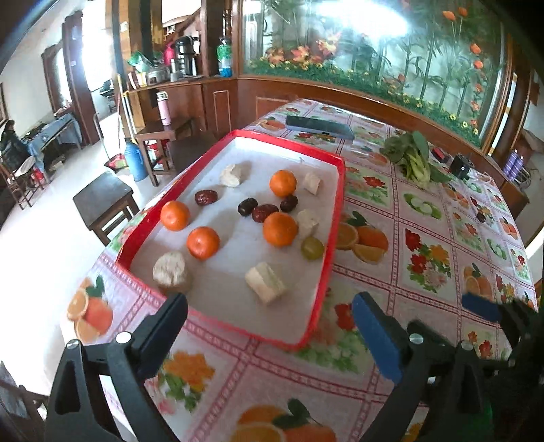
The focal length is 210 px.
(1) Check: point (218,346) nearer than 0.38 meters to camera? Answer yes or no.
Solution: yes
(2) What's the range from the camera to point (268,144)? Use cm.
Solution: ~34.0 centimeters
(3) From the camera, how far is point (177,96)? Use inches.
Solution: ~44.8 inches
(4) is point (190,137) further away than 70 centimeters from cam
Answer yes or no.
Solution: yes
